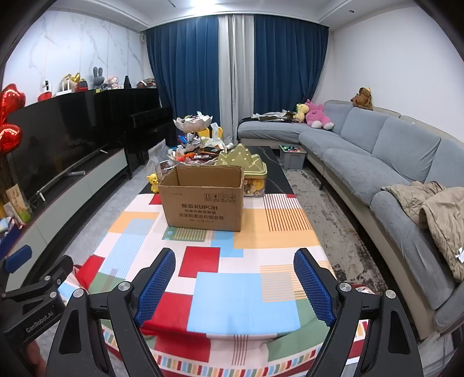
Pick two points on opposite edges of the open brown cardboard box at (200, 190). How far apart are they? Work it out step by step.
True size ~ 20.7 cm
Edges: (199, 229), (202, 164)
Apparent size = sqrt((202 - 199)**2 + (229 - 164)**2) = 65 px
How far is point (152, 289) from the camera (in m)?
0.08
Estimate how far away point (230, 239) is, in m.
0.49
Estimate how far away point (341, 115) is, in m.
1.85
